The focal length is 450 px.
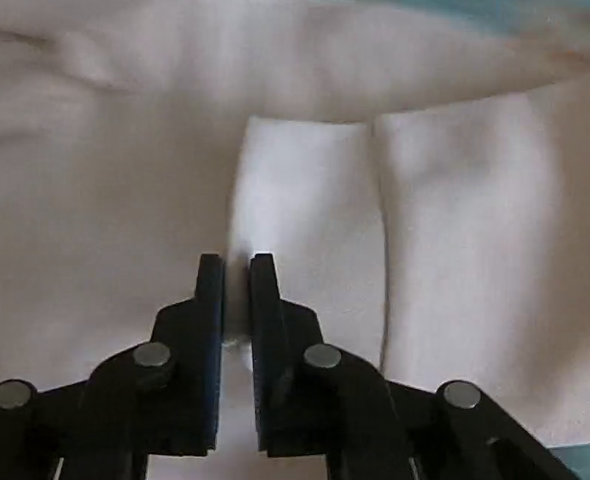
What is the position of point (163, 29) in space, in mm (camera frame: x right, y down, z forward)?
(-77, -123, 238)

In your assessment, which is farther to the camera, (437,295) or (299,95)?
(299,95)

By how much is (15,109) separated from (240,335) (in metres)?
0.283

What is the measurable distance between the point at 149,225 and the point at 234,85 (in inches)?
3.58

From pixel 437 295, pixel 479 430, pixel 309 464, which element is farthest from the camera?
pixel 309 464

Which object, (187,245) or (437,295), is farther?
(187,245)

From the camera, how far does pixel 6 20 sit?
12.95 inches

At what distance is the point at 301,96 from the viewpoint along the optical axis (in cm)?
22.1

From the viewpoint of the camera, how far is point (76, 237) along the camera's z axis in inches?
10.14

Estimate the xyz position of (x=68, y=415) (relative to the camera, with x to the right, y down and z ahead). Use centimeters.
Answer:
(-3.8, 3.3, 6.9)

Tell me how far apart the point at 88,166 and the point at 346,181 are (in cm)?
18.8

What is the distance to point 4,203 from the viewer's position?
0.962 ft

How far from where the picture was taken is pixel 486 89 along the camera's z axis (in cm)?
19.6

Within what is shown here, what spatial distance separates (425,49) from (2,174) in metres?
0.322

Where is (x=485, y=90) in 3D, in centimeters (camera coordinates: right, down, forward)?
(9.4, -6.7, 19.7)

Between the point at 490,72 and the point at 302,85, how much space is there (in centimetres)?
9.7

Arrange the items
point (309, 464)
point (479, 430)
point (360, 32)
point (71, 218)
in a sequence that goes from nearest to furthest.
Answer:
point (479, 430), point (309, 464), point (360, 32), point (71, 218)

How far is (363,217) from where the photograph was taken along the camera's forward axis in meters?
0.167

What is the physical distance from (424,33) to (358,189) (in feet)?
0.331

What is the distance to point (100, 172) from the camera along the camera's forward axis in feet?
0.886

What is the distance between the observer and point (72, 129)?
29.6 centimetres

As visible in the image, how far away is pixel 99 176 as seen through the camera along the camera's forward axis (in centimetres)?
26.8
